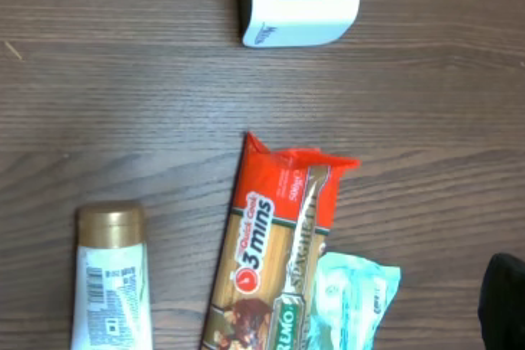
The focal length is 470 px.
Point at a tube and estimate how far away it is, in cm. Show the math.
Pixel: (111, 330)
Opposite edges: (76, 287), (147, 287)
Span in pixels = 147 − 76 = 71 px
Real span ≈ 5.0 cm
Distance = focal length × real span ÷ span in pixels = 470 × 5.0 ÷ 71 = 33.1 cm
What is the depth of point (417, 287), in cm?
41.8
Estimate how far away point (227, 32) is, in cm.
41.3
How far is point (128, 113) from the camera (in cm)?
38.8
